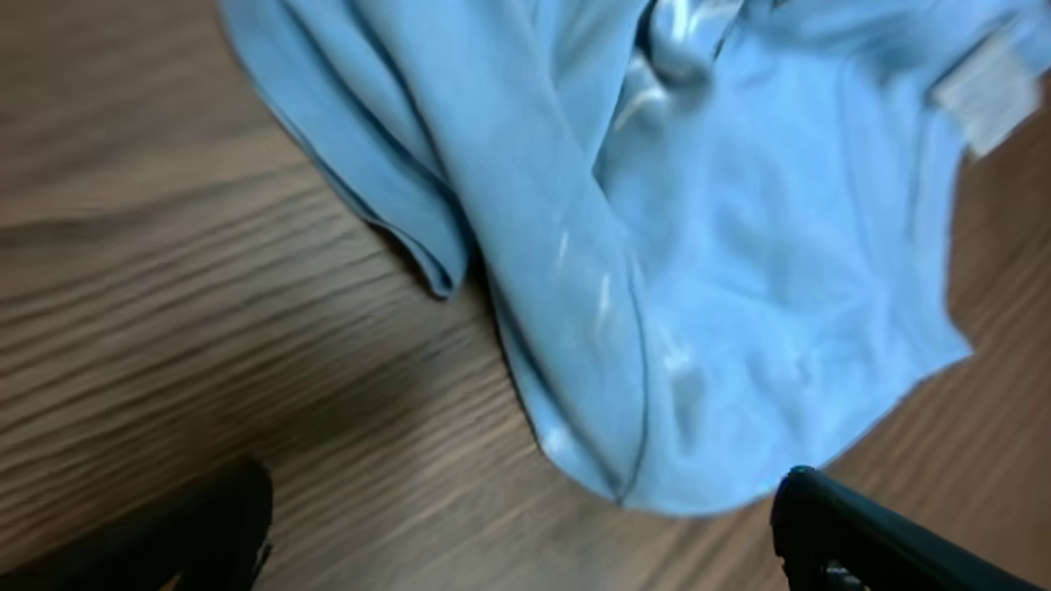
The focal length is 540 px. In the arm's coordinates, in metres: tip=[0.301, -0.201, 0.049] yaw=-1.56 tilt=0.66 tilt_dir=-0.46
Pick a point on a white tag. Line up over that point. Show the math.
White tag: at (987, 92)
Where the gripper would land: (455, 441)
Gap right in the picture ≈ 0.243 m
Gap up in the picture ≈ 0.148 m
Picture right, in the arm's axes = (cos(yaw), sin(yaw)) = (cos(-1.56), sin(-1.56)) = (0.011, -1.000)
Picture up, in the arm's axes = (-sin(yaw), cos(yaw)) = (1.000, 0.011)
Move = gap right * picture right + gap up * picture up = 0.243 * (0.011, -1.000) + 0.148 * (1.000, 0.011) = (0.151, -0.241) m
Target = tip + move = (0.301, -0.201) + (0.151, -0.241) = (0.452, -0.442) m
Distance to move = sqrt(0.151^2 + (-0.241)^2) = 0.284 m
Lined up before moving (within 0.02 m)? 0.284 >= 0.02, so no
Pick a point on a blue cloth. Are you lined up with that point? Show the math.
Blue cloth: at (683, 155)
Where the gripper would land: (455, 441)
Gap right in the picture ≈ 0.065 m
Gap up in the picture ≈ 0.086 m
Picture right, in the arm's axes = (cos(yaw), sin(yaw)) = (cos(-1.56), sin(-1.56)) = (0.011, -1.000)
Picture up, in the arm's axes = (-sin(yaw), cos(yaw)) = (1.000, 0.011)
Move = gap right * picture right + gap up * picture up = 0.065 * (0.011, -1.000) + 0.086 * (1.000, 0.011) = (0.087, -0.064) m
Target = tip + move = (0.301, -0.201) + (0.087, -0.064) = (0.388, -0.265) m
Distance to move = sqrt(0.087^2 + (-0.064)^2) = 0.108 m
Lined up (within 0.02 m)? 0.108 >= 0.02, so no
